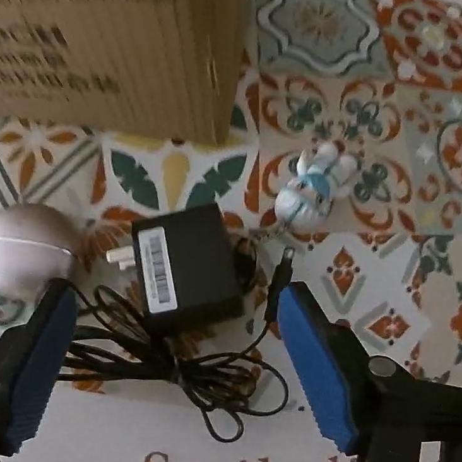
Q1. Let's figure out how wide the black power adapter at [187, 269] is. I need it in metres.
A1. 0.042 metres

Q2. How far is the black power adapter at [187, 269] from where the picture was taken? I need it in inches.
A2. The camera is 6.3 inches from the black power adapter at [187, 269].

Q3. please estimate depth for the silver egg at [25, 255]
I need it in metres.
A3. The camera is 0.179 metres from the silver egg at [25, 255].

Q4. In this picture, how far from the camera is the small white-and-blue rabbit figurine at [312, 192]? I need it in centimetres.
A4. Maybe 17.4 centimetres.

